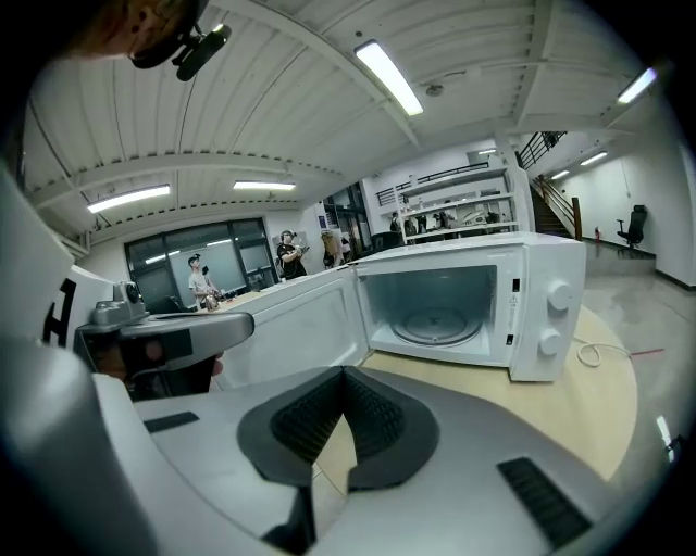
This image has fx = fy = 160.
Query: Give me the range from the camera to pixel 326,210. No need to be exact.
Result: 4.9m
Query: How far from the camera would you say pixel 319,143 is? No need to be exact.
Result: 2.2m
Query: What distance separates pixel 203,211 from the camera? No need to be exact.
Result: 2.9m
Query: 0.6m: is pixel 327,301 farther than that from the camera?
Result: no
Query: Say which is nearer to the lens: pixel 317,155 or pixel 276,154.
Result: pixel 276,154
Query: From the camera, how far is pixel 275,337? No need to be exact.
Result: 0.3m
